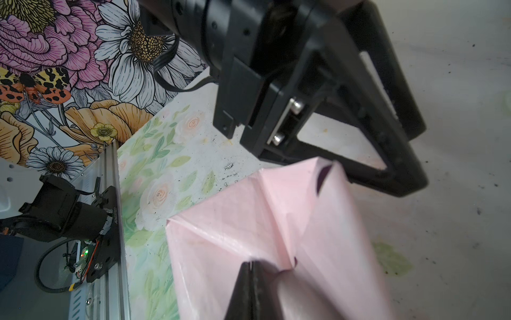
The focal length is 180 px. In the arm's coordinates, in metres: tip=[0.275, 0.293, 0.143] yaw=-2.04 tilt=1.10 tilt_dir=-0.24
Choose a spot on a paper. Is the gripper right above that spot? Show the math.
Paper: at (235, 221)
Going straight down, the gripper lands at: (299, 283)
Error right in the picture ≈ -0.007 m
Error up in the picture ≈ 0.025 m
Picture right, in the arm's axes = (cos(yaw), sin(yaw)) = (cos(-2.04), sin(-2.04)) = (-0.452, -0.892)
Picture up, in the arm's axes = (-sin(yaw), cos(yaw)) = (0.892, -0.452)
Move = error right * picture right + error up * picture up = -0.007 * (-0.452, -0.892) + 0.025 * (0.892, -0.452) = (0.025, -0.005) m
Target = tip + move = (0.275, 0.293) + (0.025, -0.005) = (0.300, 0.288) m
Length of the move = sqrt(0.025^2 + (-0.005)^2) = 0.025 m
Lined up (within 0.02 m)? 0.025 >= 0.02, so no
